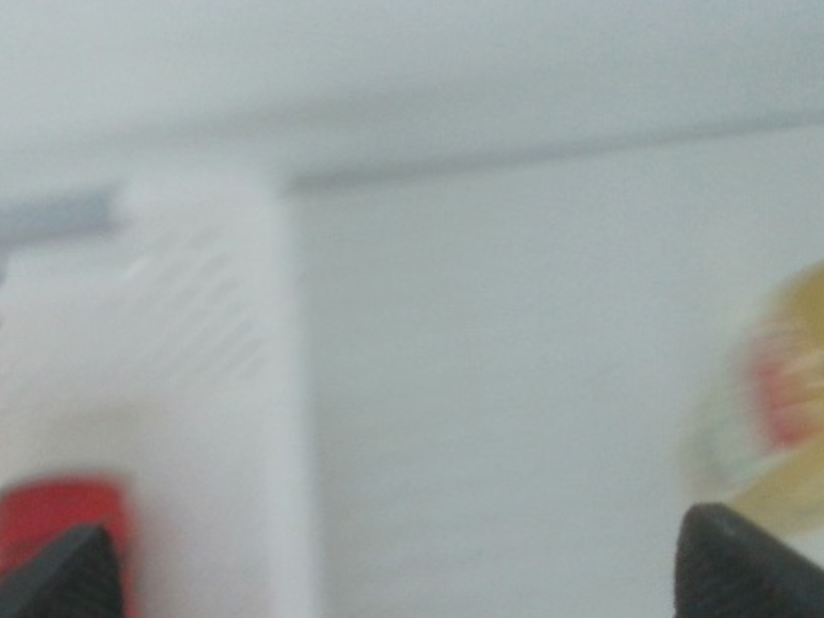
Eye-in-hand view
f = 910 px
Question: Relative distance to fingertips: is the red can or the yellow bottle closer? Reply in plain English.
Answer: Between the red can and the yellow bottle, my fingertips are closest to the yellow bottle.

